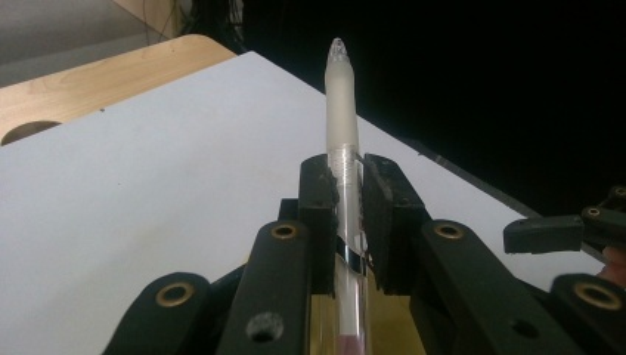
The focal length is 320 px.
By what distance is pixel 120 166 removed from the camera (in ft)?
0.834

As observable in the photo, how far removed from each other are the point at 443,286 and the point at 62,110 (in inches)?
14.58

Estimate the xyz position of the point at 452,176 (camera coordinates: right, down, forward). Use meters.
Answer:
(0.144, -0.001, 0.332)

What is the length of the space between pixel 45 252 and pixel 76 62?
1.555 metres

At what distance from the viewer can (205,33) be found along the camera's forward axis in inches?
51.93

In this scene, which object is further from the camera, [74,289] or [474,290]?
[74,289]

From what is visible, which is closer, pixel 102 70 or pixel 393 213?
pixel 393 213

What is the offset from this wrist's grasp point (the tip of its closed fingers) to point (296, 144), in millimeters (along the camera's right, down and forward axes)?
(-27, -35, 204)

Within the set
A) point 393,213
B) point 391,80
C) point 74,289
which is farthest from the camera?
point 391,80

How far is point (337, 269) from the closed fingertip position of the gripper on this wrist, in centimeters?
3.3

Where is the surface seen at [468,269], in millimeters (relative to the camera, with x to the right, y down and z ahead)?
(29, 17, 60)

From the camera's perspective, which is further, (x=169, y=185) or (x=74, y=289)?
(x=169, y=185)

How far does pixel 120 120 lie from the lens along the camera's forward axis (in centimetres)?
28.6

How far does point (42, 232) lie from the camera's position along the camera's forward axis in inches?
8.14

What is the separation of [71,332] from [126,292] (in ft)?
0.102

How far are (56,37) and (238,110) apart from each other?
1.675 metres

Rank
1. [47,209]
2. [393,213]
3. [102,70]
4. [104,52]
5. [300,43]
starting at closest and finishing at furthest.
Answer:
[393,213] → [47,209] → [102,70] → [300,43] → [104,52]

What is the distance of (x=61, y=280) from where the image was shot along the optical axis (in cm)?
19.2

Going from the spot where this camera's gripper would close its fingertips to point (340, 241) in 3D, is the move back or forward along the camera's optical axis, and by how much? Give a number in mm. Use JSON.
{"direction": "back", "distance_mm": 20}

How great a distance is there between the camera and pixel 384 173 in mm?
93

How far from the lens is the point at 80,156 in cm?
25.2

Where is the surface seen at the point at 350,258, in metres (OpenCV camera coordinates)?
(0.010, 0.022, 0.089)

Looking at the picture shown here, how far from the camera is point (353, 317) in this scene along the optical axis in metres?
0.082

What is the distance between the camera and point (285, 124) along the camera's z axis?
0.331 m

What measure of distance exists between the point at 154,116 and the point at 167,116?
1.2 cm

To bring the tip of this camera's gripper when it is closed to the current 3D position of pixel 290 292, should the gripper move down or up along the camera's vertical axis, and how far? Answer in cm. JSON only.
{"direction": "down", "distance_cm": 1.8}

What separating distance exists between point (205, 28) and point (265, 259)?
1.456 meters
